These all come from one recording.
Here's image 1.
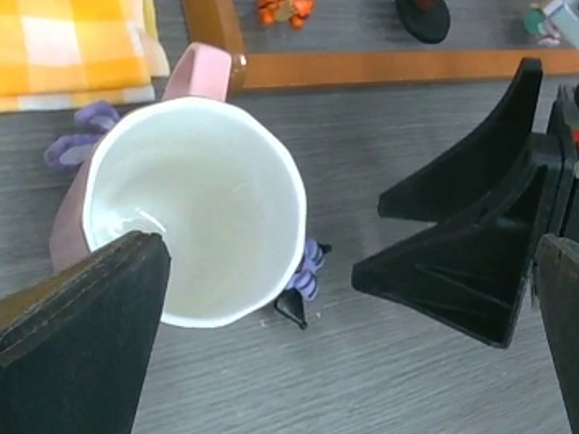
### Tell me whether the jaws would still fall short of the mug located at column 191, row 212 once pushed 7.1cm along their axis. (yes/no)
yes

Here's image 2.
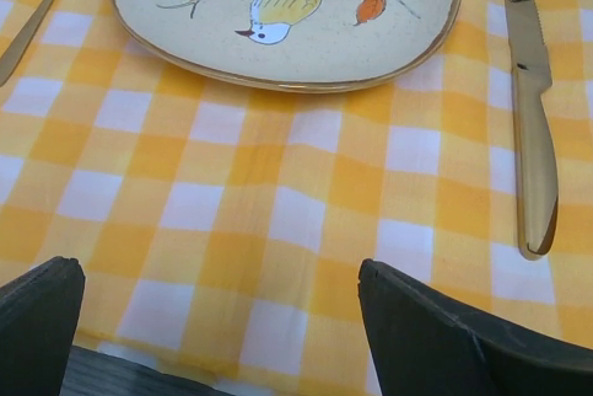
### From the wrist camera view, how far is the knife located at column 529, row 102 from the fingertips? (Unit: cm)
19.7

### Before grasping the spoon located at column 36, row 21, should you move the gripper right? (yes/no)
no

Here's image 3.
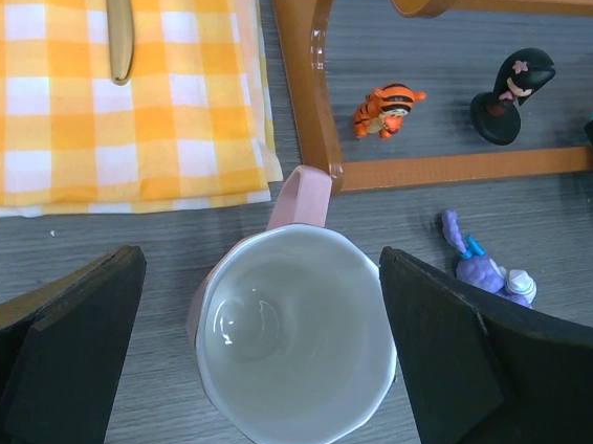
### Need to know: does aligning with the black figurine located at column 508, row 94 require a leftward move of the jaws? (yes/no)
no

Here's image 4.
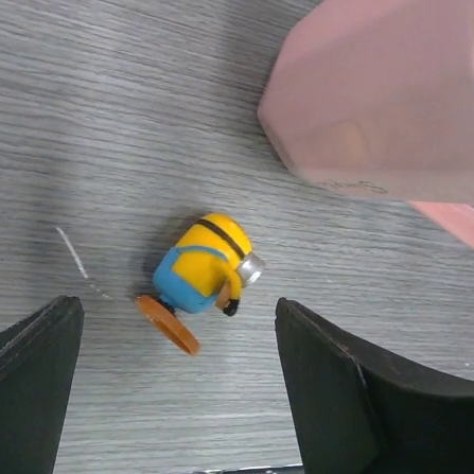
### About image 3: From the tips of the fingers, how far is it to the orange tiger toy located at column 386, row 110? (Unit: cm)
15.1

